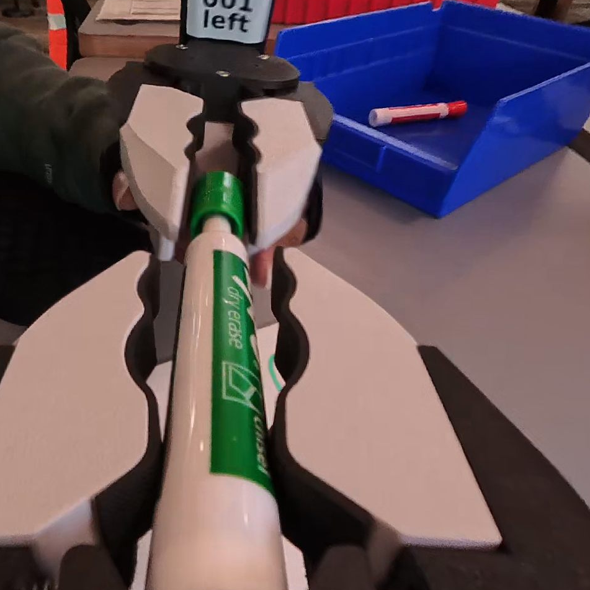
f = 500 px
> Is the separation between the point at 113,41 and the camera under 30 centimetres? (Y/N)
N
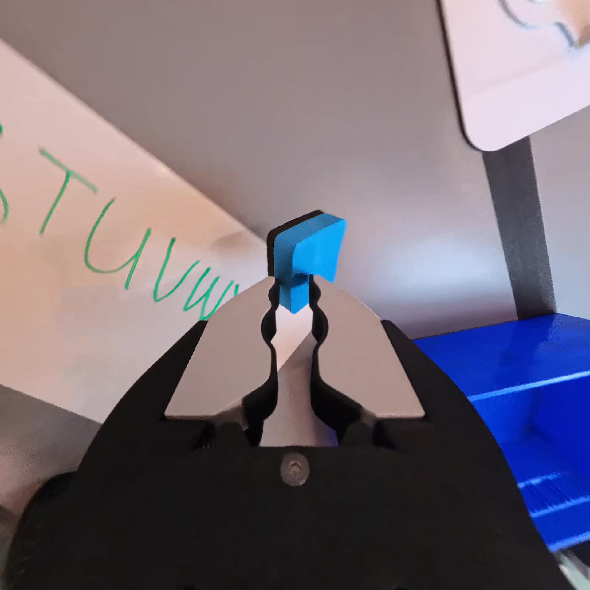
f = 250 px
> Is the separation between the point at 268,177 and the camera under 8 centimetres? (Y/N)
N
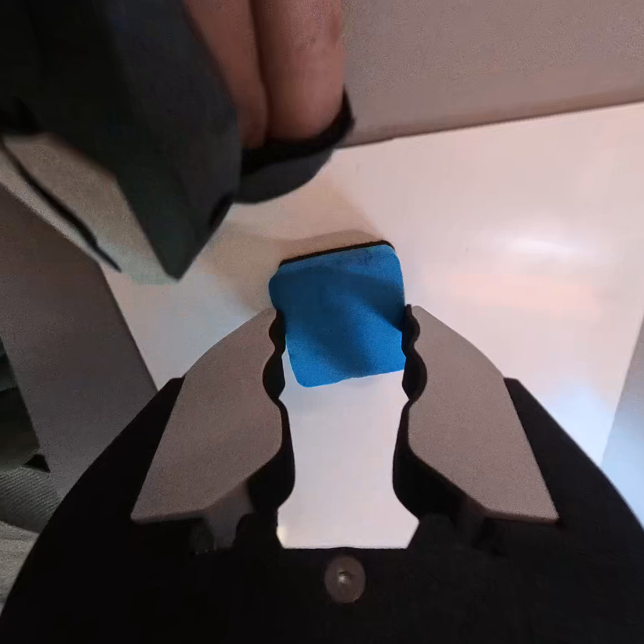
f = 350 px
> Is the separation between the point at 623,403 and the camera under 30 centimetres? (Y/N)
Y
